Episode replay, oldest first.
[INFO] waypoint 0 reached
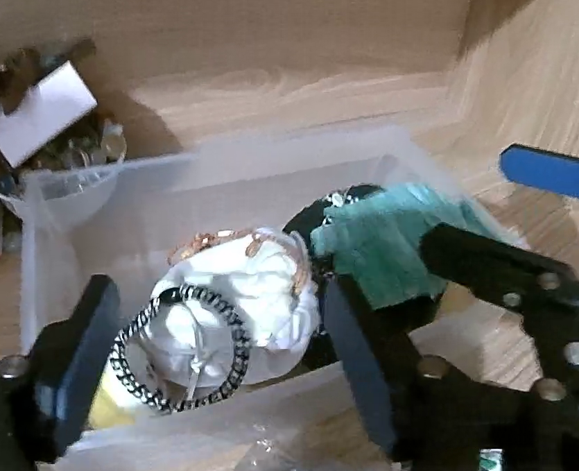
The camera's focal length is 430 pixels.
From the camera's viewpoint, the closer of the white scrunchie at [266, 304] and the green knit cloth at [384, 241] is the white scrunchie.
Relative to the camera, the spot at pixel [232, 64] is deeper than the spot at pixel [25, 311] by 202mm.
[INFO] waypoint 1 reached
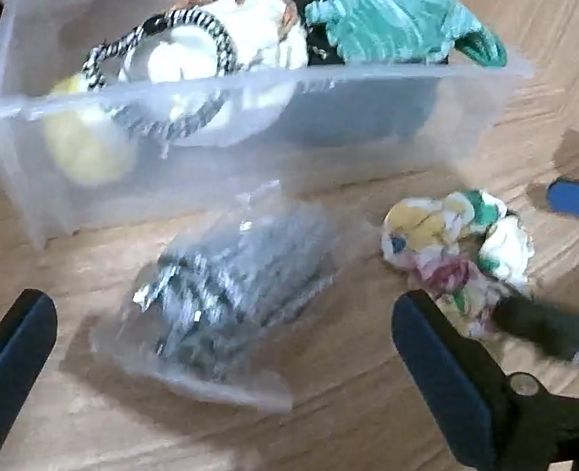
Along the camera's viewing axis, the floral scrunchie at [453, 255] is 182mm out.
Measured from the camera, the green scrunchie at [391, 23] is 176mm away.
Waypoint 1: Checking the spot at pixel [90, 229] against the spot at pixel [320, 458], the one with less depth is the spot at pixel [320, 458].
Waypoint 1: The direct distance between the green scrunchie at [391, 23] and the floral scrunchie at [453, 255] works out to 109mm.
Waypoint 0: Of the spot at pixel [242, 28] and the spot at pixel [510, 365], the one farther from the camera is the spot at pixel [242, 28].
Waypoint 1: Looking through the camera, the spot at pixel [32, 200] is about 134mm away.
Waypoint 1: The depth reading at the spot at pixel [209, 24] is 154mm.
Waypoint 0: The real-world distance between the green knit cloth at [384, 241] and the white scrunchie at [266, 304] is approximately 71mm.
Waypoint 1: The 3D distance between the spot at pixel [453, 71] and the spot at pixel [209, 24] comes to 107mm.
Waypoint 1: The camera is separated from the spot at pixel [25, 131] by 106mm.
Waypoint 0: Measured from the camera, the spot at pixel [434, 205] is 223mm away.
